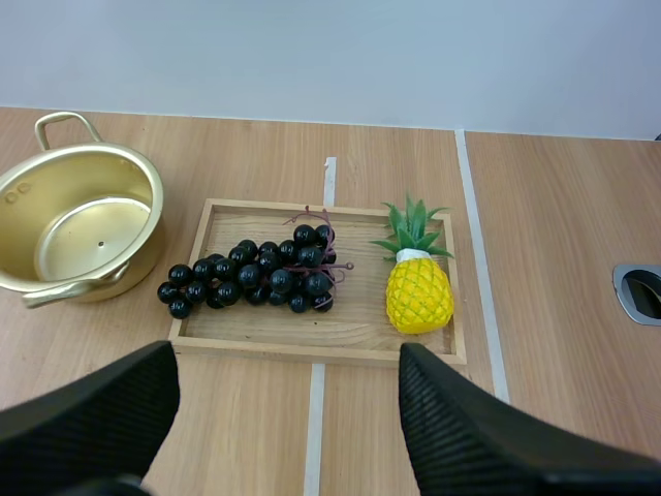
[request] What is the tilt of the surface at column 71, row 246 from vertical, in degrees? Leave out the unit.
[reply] 86
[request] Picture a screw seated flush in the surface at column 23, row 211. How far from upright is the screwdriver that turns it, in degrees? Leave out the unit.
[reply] 79
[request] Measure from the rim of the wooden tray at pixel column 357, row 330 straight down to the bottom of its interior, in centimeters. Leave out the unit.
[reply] 1.6
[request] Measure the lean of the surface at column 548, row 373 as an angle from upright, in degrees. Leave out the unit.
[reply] 90
